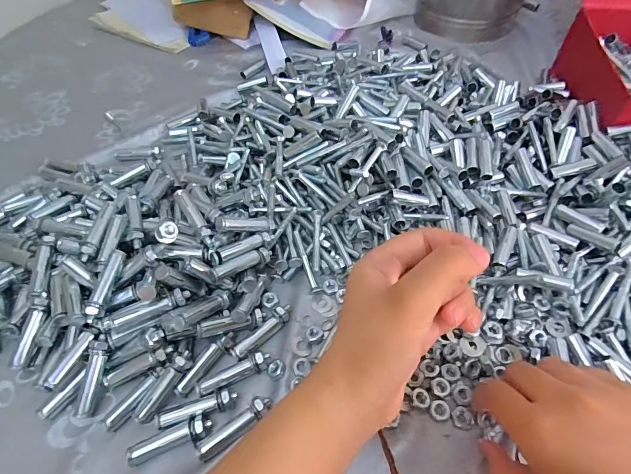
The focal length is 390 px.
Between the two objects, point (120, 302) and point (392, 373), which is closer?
point (392, 373)

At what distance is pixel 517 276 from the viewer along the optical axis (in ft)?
0.99

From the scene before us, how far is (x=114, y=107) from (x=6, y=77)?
19.0cm

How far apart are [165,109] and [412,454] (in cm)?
45.5

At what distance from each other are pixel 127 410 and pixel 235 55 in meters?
0.48

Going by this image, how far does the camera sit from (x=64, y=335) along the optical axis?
29.5cm

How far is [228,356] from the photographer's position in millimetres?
292

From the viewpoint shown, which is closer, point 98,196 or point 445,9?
point 98,196

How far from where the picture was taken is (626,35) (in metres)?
0.47

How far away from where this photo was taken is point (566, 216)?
347 millimetres

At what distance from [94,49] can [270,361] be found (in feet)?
1.79

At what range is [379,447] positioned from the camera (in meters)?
0.26

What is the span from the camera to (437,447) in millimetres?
255

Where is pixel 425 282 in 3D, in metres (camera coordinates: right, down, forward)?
(0.052, 0.021, 0.183)

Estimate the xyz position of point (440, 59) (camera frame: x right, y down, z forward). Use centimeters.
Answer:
(14.7, -20.7, 45.8)

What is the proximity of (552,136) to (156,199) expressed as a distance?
0.38 metres

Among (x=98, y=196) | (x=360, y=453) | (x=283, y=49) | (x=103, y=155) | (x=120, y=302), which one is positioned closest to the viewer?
(x=360, y=453)

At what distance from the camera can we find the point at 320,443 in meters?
0.19

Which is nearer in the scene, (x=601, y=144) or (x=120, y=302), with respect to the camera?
(x=120, y=302)

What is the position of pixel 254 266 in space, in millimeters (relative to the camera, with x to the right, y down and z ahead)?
(-50, 24, 320)

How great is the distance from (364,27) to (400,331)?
1.756 feet

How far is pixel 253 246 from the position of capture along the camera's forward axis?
322 mm

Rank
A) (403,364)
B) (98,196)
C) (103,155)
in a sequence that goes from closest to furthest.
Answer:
(403,364)
(98,196)
(103,155)
